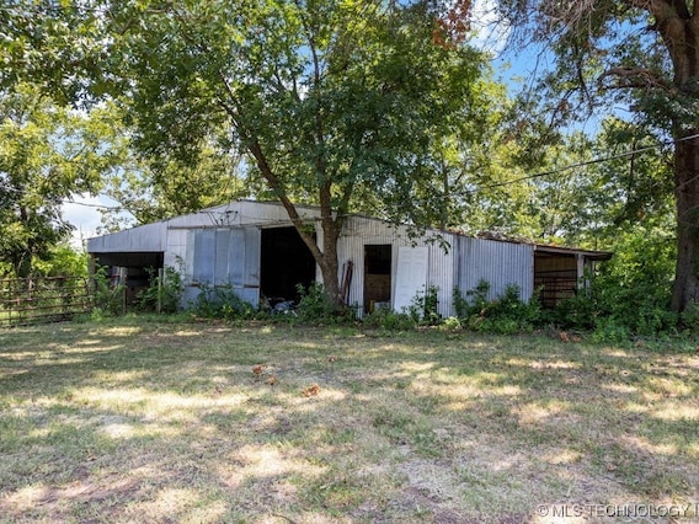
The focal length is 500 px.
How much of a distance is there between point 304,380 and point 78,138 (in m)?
16.2

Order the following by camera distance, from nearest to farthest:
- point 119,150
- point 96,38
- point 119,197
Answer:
point 96,38
point 119,150
point 119,197

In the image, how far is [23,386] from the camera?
4.91 m

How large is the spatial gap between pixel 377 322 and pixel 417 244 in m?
1.83

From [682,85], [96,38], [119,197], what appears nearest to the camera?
[96,38]

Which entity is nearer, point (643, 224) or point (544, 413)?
point (544, 413)

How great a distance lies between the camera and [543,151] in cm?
1027

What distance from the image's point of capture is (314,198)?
592 inches

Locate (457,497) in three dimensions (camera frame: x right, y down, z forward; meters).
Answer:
(0.55, 1.21, 2.53)

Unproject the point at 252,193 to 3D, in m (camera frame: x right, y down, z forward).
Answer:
(-2.76, -1.96, 14.32)

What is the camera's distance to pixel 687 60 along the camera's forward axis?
845 centimetres

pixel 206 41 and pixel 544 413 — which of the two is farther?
pixel 206 41

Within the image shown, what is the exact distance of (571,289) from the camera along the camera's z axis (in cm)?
1366

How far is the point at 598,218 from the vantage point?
16.6 meters

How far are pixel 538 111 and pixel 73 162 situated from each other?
577 inches

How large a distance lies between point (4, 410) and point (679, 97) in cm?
897

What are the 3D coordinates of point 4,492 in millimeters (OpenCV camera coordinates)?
(-1803, 1207, 2651)

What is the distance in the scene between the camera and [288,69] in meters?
9.74

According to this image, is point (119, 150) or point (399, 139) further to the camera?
point (119, 150)

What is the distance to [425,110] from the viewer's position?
9811 mm

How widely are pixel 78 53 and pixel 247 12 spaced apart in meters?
5.04

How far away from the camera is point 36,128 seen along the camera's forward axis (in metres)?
15.8

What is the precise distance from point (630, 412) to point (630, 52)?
766 centimetres
